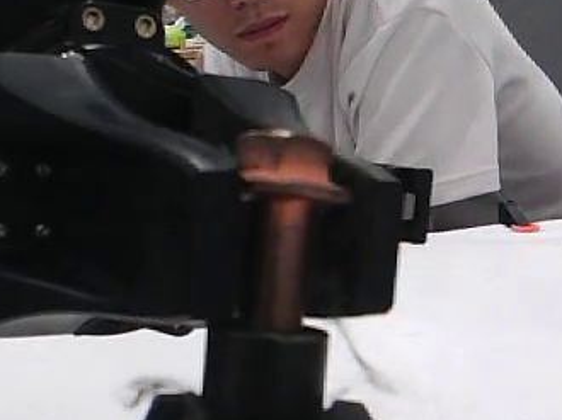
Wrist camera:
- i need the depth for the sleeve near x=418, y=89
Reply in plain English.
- It's about 71.0 cm away.
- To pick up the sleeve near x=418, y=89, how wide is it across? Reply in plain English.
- roughly 12.4 cm
